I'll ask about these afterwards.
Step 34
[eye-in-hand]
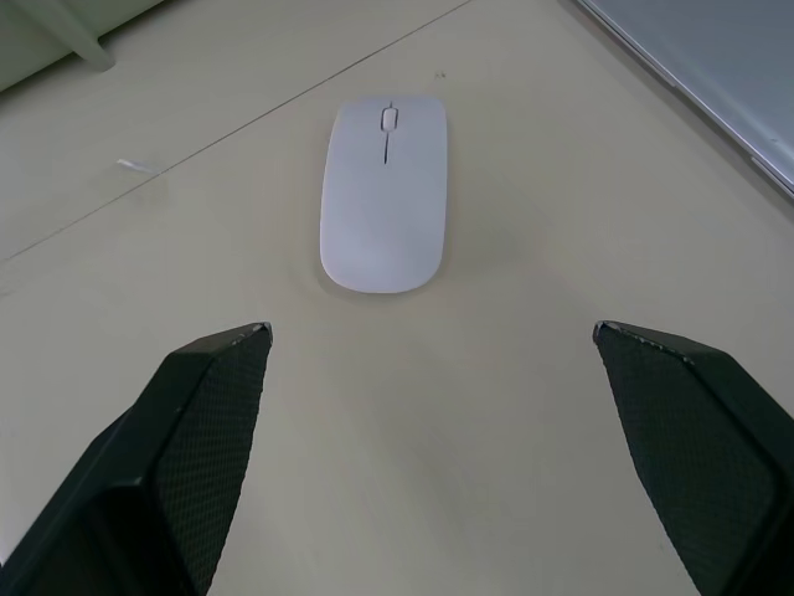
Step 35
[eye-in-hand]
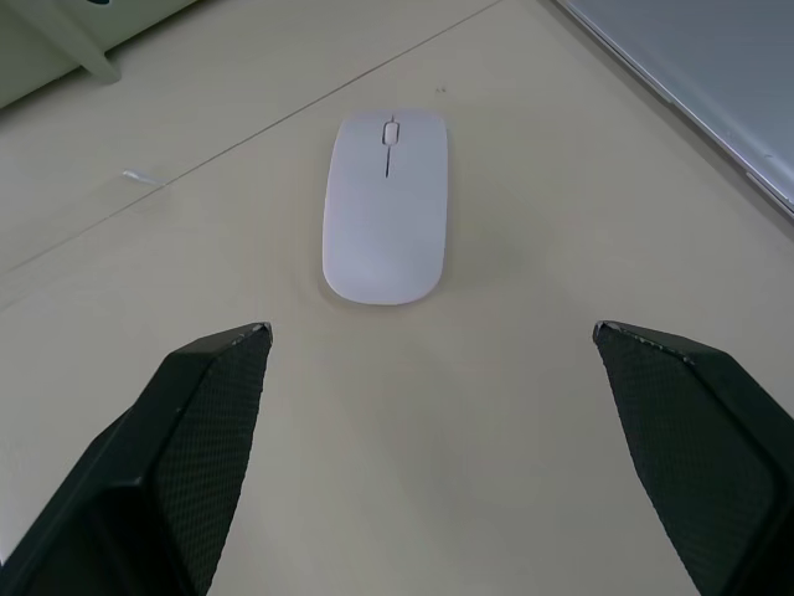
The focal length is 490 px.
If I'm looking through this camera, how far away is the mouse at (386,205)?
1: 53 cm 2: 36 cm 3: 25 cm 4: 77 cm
3
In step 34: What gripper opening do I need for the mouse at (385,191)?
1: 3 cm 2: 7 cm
2
